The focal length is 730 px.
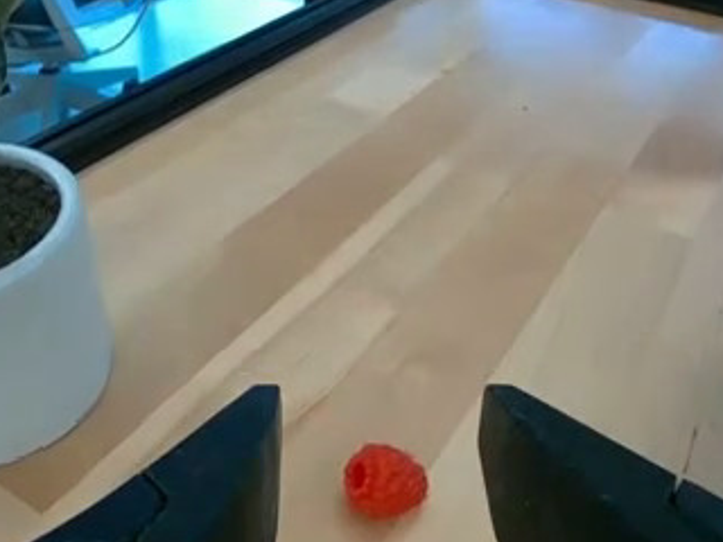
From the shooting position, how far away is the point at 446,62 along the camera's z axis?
524 millimetres

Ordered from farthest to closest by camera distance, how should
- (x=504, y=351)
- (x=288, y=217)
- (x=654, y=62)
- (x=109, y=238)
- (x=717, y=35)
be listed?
(x=717, y=35) → (x=654, y=62) → (x=288, y=217) → (x=109, y=238) → (x=504, y=351)

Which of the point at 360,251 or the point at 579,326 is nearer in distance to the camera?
the point at 579,326

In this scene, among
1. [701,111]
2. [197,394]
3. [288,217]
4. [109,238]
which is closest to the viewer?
[197,394]

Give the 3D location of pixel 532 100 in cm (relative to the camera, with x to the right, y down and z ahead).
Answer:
(10.9, -11.0, 48.8)

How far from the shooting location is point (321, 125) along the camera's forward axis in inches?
17.15

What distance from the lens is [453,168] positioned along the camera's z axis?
0.41 meters

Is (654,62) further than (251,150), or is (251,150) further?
(654,62)

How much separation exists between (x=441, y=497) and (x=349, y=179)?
0.644ft

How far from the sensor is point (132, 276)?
31.2cm

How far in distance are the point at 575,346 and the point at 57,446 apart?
8.00 inches

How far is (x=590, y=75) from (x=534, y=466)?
49.0 cm

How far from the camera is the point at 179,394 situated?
0.26 metres

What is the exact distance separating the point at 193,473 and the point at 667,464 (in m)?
0.23

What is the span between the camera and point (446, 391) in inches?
10.98

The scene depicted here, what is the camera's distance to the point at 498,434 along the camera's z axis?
0.09 meters

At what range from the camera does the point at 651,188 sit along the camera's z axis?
1.347 feet

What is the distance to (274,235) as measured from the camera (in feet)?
1.14

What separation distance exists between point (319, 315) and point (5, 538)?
14.5 centimetres

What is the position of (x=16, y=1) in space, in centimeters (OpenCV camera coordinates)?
(-8.4, -6.6, 17.4)

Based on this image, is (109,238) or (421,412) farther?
(109,238)

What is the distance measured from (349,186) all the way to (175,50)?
2.12 meters

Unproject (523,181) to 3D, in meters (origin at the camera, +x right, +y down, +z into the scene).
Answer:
(0.086, -0.048, 0.406)
